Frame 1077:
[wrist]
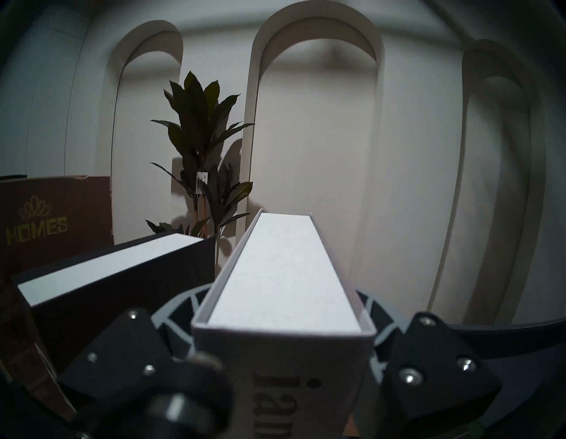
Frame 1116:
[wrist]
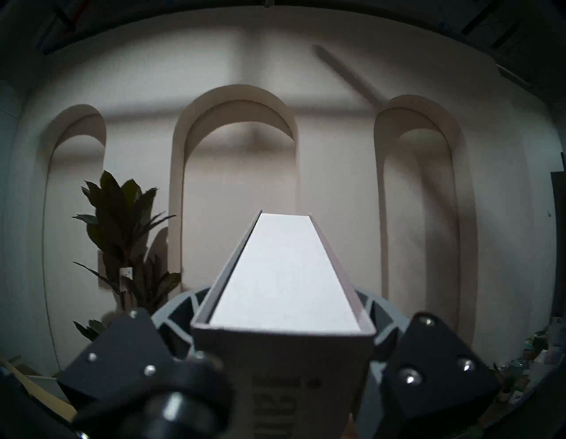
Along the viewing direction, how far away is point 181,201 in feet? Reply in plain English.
The camera depth at point 181,201 is 4.7 feet.
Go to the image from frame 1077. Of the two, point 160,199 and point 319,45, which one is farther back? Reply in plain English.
Ranking point 160,199 and point 319,45 by depth, the farther comes out as point 160,199.
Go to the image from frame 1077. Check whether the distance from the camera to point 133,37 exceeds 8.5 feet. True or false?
False.
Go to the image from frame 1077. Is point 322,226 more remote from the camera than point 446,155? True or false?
True.
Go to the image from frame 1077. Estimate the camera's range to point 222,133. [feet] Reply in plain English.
Along the camera's viewing axis, point 222,133 is 3.8 feet out.
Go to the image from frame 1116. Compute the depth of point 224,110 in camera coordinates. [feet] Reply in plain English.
Looking through the camera, point 224,110 is about 5.0 feet away.
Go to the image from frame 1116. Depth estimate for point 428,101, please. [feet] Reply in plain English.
The estimated depth of point 428,101 from the camera is 4.6 feet.
